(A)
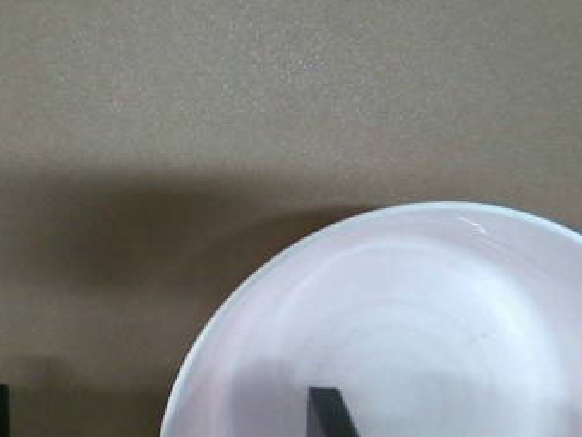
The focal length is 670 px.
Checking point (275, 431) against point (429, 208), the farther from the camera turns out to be point (275, 431).
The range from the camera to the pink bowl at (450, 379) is 7.5 inches.
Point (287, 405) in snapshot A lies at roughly 7.3 inches from the camera.
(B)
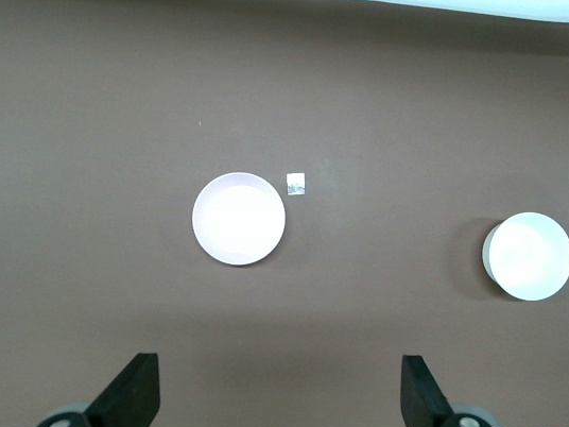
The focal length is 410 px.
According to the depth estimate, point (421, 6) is 23.1 inches from the camera.
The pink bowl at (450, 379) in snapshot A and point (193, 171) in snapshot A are 3.5 inches apart.
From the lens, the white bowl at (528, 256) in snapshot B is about 22.4 inches away.
